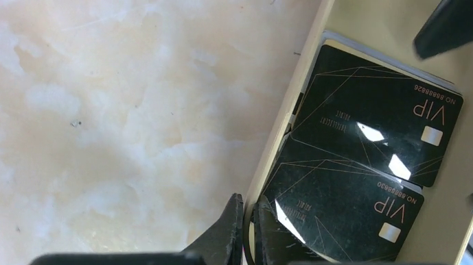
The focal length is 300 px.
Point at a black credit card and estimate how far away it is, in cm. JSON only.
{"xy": [377, 116], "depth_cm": 15.9}
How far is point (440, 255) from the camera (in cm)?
14.5
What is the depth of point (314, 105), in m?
0.157
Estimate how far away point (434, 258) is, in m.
0.147
